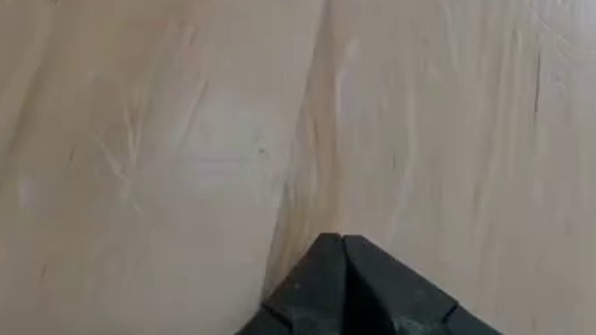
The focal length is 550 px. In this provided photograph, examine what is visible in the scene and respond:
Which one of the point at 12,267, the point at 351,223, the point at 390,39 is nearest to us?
the point at 12,267

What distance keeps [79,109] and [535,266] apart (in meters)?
0.104

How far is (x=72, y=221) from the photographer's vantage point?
0.102 m

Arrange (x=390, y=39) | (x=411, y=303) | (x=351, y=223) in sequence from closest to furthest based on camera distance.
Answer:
1. (x=411, y=303)
2. (x=351, y=223)
3. (x=390, y=39)

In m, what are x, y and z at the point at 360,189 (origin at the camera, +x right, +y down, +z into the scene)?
(0.013, 0.005, 0.121)

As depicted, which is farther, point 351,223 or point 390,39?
point 390,39

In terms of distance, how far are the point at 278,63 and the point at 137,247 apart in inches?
2.09

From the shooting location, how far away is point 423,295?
0.252 ft

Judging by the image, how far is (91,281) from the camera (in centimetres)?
9.9

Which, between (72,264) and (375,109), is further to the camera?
(375,109)

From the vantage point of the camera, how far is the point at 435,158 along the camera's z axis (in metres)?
0.128

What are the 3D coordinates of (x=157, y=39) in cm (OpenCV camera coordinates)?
(-3.2, -2.9, 12.3)

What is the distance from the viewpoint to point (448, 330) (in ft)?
0.219

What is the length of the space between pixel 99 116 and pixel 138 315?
4.1 cm

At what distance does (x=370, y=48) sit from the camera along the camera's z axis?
0.137 m

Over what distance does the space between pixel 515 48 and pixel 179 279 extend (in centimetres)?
10.6

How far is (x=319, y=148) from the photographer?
12.2 centimetres

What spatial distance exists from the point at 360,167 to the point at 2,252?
0.073 m

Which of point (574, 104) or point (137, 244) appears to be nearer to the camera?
point (137, 244)

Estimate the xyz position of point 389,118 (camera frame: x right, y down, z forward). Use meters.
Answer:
(0.021, -0.012, 0.130)

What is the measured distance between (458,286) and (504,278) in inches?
0.45

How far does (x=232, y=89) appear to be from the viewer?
4.82 inches

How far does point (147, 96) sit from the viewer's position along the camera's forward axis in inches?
4.58
